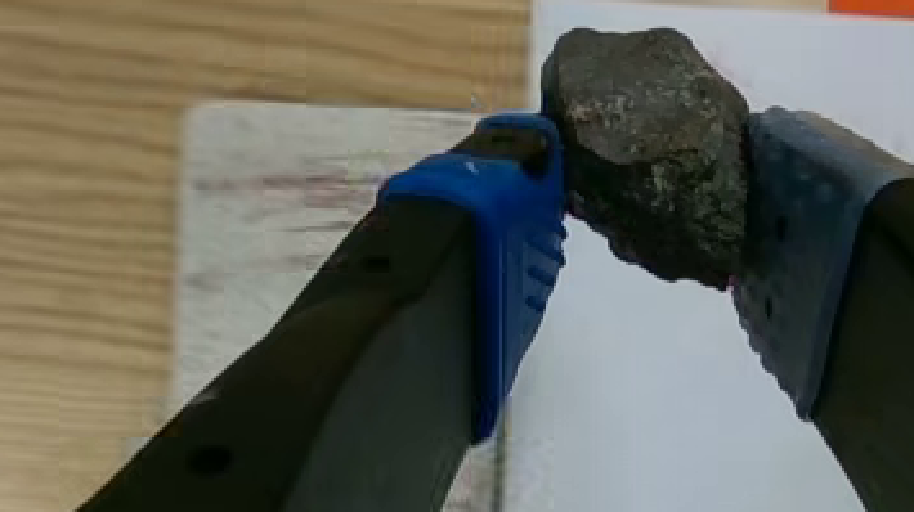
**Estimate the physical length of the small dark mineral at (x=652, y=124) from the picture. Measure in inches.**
1.4 in.

